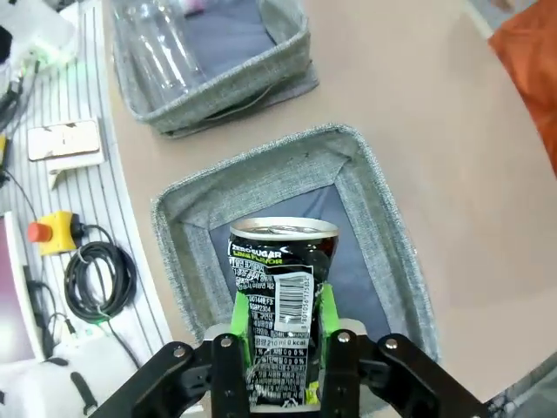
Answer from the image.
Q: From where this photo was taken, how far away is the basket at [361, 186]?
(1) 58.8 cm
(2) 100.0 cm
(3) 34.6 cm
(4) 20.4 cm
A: (3) 34.6 cm
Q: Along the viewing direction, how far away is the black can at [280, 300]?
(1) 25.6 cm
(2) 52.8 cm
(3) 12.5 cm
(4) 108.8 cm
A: (3) 12.5 cm
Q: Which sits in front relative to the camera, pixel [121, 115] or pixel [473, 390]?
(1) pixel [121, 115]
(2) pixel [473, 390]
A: (2) pixel [473, 390]
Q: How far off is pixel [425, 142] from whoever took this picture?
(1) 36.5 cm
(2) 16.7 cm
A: (1) 36.5 cm
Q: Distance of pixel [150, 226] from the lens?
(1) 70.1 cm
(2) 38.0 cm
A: (2) 38.0 cm
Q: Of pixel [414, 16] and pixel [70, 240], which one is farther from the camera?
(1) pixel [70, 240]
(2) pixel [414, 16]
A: (1) pixel [70, 240]
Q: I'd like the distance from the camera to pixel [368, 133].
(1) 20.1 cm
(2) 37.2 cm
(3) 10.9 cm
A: (2) 37.2 cm
